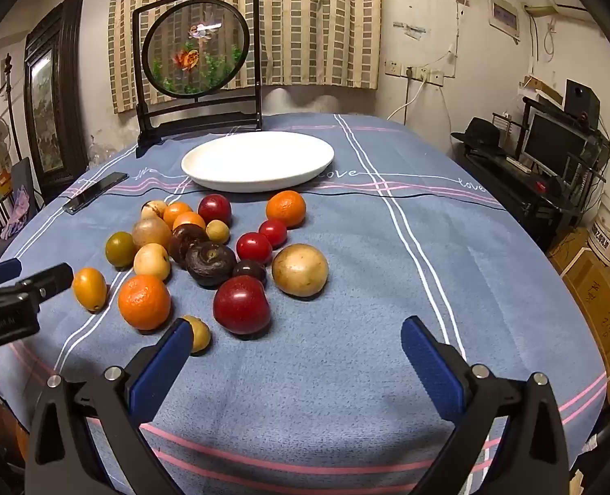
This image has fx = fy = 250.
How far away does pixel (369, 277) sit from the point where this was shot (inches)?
approximately 8.6 in

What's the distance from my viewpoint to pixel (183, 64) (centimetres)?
approximately 46.8 cm

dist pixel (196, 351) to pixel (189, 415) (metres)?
approximately 0.047 m

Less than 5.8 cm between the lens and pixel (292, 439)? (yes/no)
no

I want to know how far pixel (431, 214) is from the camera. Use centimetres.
approximately 29.5 cm

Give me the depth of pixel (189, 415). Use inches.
approximately 4.7 in

